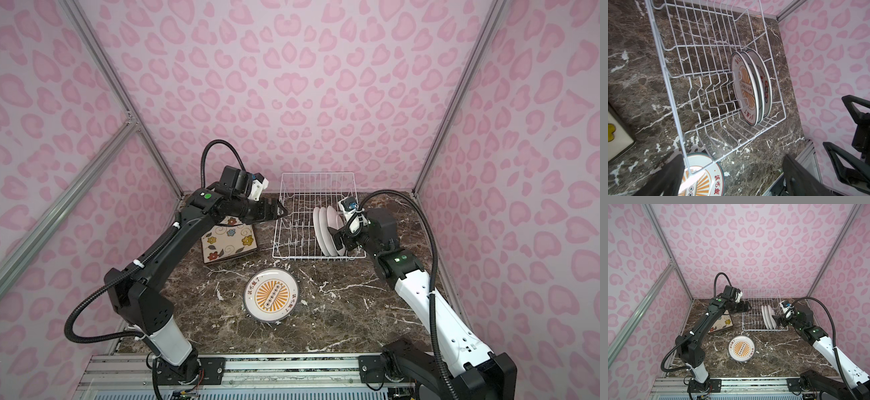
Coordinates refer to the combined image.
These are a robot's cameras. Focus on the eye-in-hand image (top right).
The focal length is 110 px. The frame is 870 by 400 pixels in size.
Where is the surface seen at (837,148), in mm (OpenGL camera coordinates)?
(151, -73, -178)

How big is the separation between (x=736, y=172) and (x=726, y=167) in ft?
0.15

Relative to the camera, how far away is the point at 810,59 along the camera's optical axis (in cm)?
62.6

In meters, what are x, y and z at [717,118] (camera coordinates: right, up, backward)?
(-0.073, -0.066, -0.369)

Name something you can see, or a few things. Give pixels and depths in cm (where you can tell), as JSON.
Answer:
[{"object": "white wire dish rack", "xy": [783, 116]}, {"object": "round plate", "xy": [703, 177], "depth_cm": 31.4}]

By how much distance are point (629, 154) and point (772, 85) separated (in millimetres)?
549

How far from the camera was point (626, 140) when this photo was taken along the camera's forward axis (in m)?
0.21

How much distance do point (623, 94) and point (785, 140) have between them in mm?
634

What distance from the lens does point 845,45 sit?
0.51m

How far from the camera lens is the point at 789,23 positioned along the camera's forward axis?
0.66 metres

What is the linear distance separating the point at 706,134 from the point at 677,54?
0.797 feet

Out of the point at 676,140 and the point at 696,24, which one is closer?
the point at 676,140

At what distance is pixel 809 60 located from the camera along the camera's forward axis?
628 millimetres

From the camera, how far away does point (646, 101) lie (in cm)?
26.5

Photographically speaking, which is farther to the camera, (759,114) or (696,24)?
(696,24)

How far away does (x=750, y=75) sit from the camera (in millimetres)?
235

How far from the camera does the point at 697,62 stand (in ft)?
1.15
